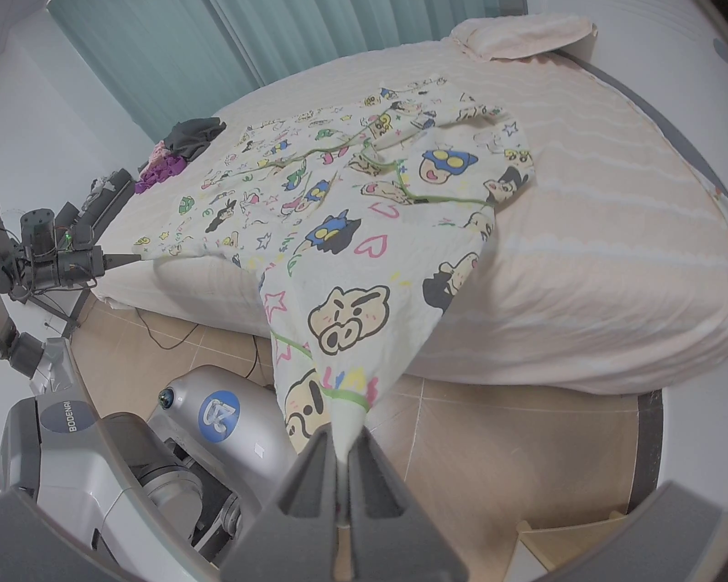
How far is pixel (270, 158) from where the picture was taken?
378 millimetres
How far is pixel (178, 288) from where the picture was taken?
351 millimetres
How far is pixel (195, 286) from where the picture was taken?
328 millimetres
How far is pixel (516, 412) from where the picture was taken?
452 millimetres
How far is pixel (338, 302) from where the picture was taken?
122 millimetres
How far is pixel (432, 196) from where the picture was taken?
195 millimetres
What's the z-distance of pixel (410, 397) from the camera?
523 millimetres
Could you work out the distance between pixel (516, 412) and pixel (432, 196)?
524 millimetres
